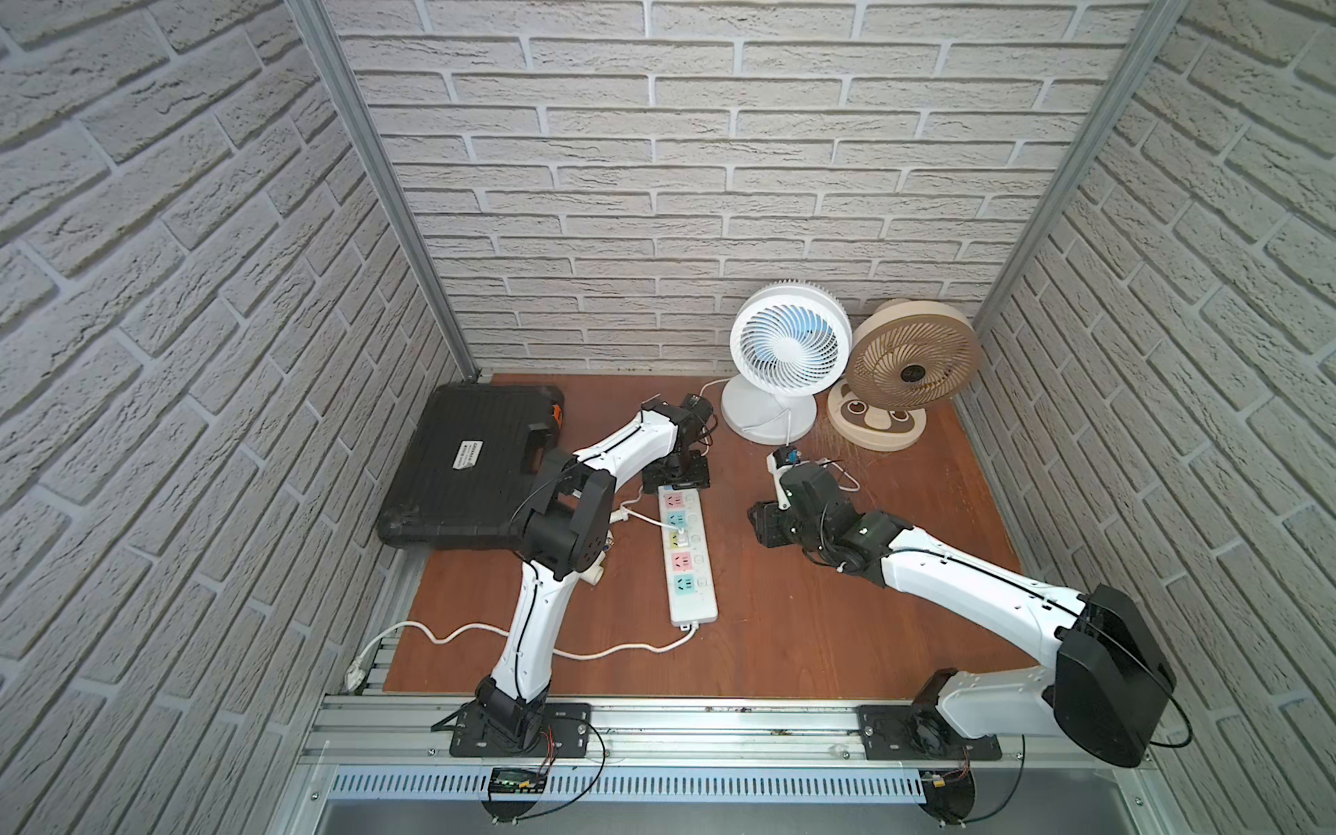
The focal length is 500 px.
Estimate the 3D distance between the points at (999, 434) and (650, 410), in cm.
79.9
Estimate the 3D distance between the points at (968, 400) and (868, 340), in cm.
46.8
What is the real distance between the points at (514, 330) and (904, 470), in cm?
92.3
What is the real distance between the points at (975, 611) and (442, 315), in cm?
109.9
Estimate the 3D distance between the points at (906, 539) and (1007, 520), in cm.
62.7
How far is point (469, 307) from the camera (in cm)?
112.6
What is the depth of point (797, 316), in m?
0.875
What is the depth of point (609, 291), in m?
1.087
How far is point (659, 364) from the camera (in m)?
1.253
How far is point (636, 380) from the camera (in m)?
1.228
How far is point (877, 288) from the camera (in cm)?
108.6
